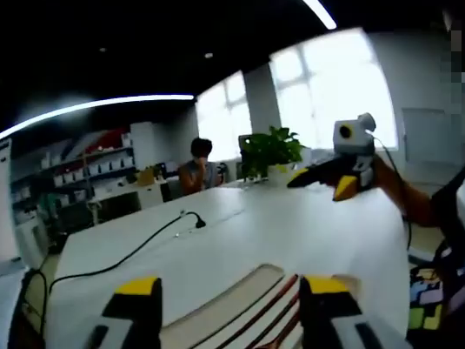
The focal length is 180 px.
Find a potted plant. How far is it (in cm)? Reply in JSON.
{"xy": [270, 155], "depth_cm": 105.2}
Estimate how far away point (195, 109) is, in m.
4.047
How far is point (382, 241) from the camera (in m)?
0.297
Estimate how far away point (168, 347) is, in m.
0.170
